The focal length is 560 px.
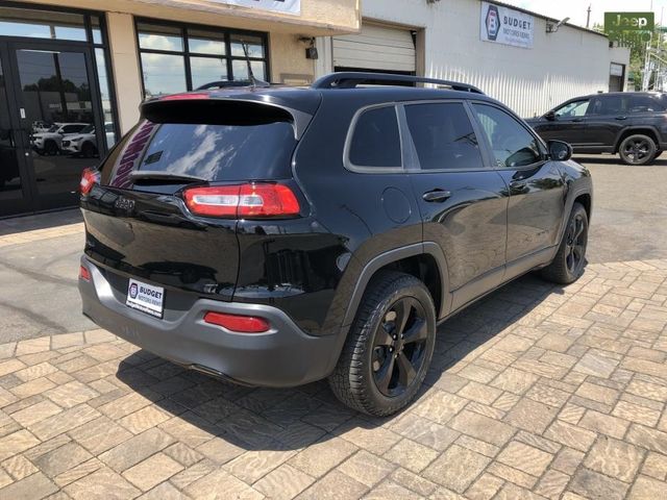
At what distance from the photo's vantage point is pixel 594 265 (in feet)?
19.6

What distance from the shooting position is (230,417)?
3.11 metres

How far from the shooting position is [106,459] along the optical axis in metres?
2.73

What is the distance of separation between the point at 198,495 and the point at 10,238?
5856 millimetres

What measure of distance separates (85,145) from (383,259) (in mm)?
7654

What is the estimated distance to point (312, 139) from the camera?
8.75 feet

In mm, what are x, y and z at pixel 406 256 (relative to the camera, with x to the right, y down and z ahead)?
(396, 36, 3033)

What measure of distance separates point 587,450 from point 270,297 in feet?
5.72

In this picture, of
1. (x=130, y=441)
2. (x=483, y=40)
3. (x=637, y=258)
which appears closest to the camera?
(x=130, y=441)

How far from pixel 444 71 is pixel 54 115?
435 inches

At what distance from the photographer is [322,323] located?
8.52ft

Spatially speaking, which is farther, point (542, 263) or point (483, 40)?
point (483, 40)

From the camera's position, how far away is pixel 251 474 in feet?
8.57

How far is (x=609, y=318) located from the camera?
14.6 ft

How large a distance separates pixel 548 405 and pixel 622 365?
826 millimetres

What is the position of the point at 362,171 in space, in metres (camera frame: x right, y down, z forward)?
(0.15, -0.40, 2.86)

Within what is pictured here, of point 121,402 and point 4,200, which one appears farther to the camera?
point 4,200

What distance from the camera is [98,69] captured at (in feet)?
29.4

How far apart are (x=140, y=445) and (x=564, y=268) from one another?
393 centimetres

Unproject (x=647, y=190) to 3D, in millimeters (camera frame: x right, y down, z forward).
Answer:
(5866, -1119, 10516)

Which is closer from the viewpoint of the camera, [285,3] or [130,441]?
[130,441]

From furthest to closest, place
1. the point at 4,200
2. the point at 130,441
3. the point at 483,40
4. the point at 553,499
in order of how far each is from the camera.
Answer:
the point at 483,40 → the point at 4,200 → the point at 130,441 → the point at 553,499

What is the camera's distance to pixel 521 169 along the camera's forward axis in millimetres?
4289
